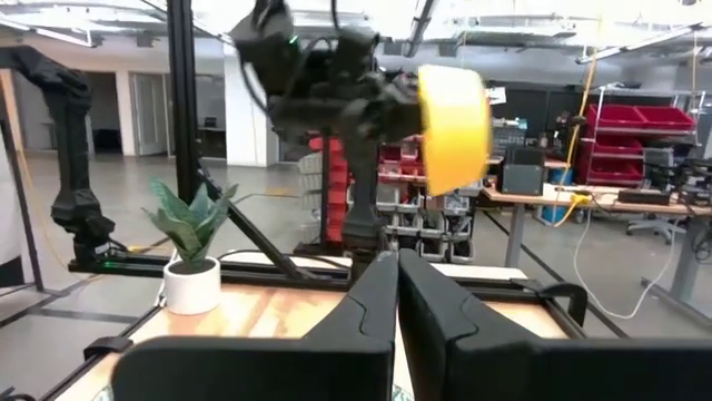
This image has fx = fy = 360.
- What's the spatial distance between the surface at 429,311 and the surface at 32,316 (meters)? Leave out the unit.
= 2.952
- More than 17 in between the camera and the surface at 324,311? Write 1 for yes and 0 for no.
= 1
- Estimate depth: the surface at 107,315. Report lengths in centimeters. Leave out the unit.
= 221.3
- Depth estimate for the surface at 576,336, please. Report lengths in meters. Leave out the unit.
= 0.601
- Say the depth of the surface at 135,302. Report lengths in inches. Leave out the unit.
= 94.2
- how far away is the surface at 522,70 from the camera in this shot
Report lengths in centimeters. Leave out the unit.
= 517.7
